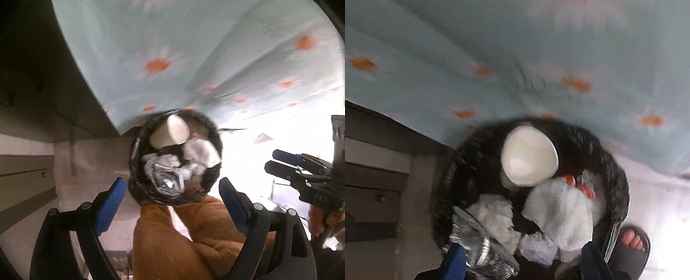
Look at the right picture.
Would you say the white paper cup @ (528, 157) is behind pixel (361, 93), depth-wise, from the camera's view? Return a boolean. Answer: true
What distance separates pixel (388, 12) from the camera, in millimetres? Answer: It's roughly 119 mm from the lens.
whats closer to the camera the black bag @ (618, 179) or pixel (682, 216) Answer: Looks like the black bag @ (618, 179).
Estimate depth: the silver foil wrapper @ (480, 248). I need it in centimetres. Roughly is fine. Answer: 28 cm.
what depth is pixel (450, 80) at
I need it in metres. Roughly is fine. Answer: Its depth is about 0.22 m.
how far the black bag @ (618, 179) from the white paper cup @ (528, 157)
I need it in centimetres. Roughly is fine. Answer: They're about 12 cm apart.
